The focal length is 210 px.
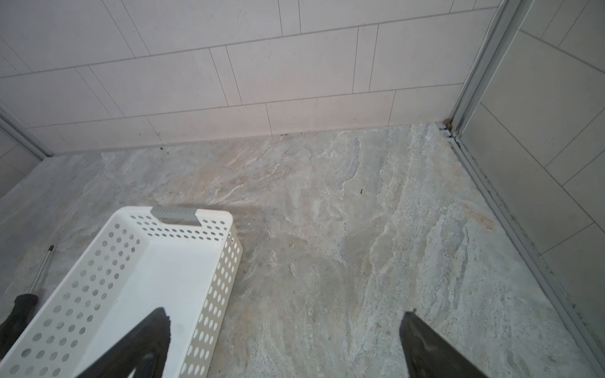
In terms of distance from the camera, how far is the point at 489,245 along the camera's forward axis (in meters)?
0.323

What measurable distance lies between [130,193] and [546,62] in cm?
83.1

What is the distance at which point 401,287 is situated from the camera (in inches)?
11.93

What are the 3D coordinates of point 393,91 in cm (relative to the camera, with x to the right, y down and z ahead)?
(22.6, -22.4, 49.5)

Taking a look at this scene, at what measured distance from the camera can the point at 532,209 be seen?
362 millimetres

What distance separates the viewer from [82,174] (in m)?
0.580

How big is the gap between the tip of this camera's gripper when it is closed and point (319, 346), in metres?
0.224

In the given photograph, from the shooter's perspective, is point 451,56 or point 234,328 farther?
point 451,56

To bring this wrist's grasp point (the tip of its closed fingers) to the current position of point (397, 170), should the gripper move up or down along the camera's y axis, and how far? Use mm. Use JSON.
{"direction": "up", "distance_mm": 96}

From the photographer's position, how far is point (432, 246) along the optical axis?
333 mm

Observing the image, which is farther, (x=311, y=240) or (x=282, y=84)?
(x=282, y=84)

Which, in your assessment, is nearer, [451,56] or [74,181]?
[451,56]

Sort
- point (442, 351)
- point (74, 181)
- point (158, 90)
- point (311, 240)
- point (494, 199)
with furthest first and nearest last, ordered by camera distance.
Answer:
point (74, 181) → point (158, 90) → point (494, 199) → point (311, 240) → point (442, 351)

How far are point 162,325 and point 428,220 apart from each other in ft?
1.296

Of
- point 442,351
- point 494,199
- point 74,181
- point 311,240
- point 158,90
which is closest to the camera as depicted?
point 442,351

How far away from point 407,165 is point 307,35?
12.66 inches

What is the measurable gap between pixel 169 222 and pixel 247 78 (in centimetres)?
33.5

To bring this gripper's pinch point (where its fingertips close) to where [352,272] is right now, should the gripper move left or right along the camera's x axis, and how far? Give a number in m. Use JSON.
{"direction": "right", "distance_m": 0.085}

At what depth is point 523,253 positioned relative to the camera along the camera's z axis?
12.68 inches

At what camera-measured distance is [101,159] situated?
0.614m

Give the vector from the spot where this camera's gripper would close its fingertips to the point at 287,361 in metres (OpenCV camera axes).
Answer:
(-0.012, 0.146, 0.172)

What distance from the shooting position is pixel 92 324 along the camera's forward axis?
1.023 feet

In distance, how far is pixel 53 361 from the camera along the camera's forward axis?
27.2cm

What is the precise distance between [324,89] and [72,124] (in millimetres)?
688

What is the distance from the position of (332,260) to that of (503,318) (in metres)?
0.221

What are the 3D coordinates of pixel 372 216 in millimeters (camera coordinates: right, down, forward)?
(136, 38, 380)

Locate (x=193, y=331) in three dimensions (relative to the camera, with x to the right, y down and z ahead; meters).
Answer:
(-0.112, 0.139, 0.230)
